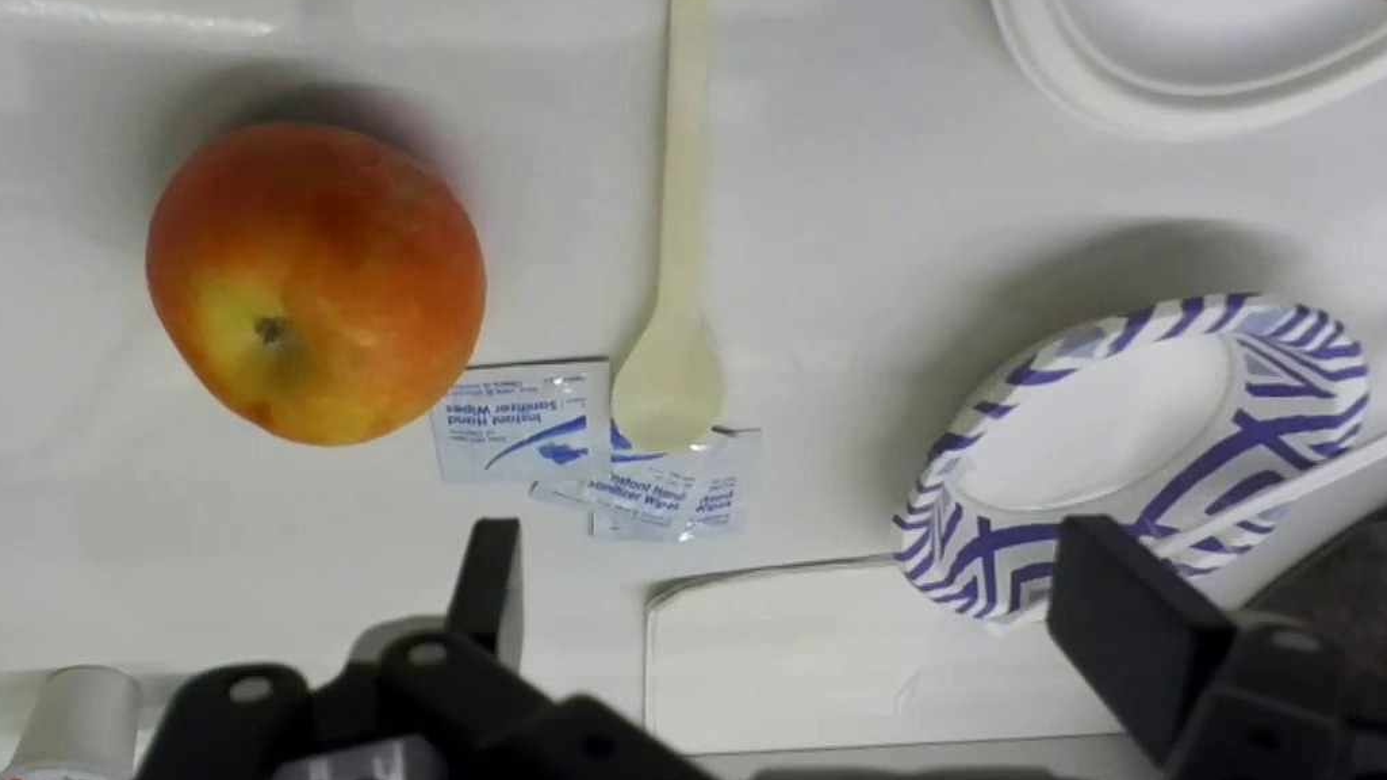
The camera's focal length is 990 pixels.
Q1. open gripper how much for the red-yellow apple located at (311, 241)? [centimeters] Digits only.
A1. 7.6

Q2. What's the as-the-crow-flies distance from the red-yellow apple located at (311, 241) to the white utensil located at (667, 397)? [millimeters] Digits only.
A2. 136

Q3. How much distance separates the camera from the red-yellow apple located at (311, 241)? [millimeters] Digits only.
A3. 207

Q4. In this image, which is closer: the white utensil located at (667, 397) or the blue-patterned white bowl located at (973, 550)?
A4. white utensil

